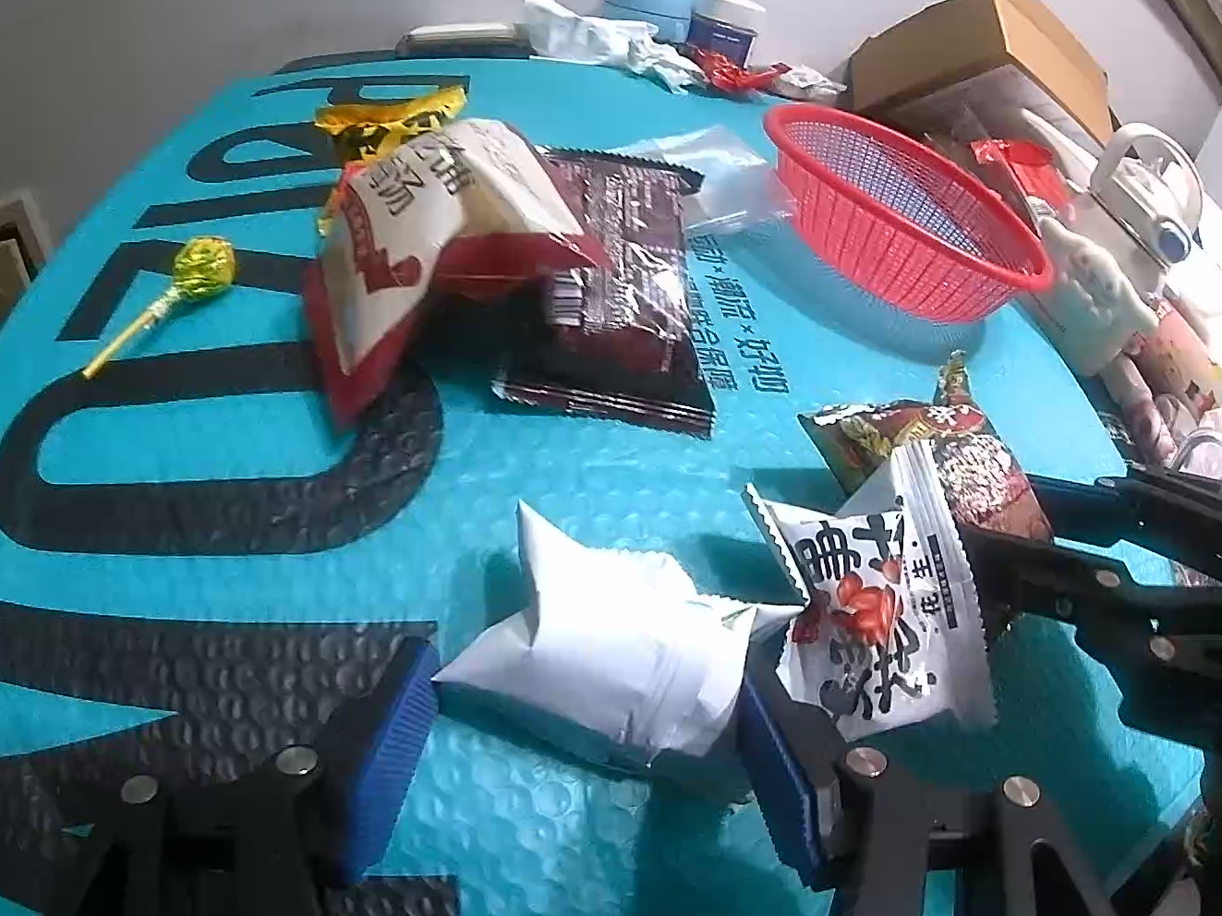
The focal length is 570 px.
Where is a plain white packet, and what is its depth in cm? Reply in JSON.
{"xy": [616, 646], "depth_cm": 10.2}
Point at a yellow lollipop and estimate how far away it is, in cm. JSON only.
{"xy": [206, 263], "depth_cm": 16.5}
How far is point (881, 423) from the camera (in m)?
0.142
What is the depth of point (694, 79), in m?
0.380
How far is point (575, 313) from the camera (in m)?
0.156
